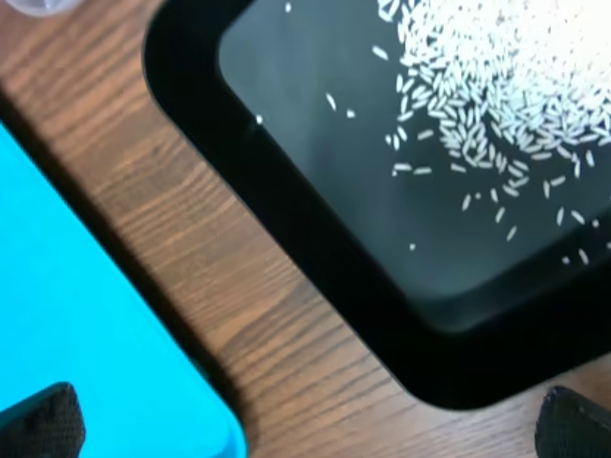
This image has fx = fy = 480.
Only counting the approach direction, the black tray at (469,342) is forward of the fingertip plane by 103 millimetres.
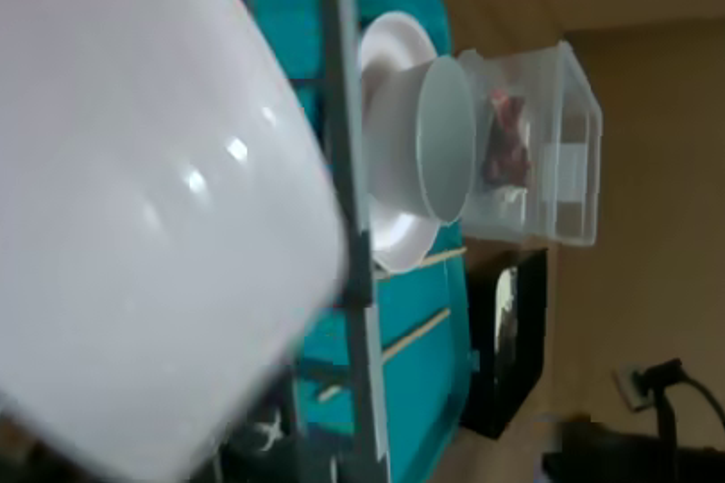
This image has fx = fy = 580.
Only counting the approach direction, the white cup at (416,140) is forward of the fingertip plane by 285 millimetres.
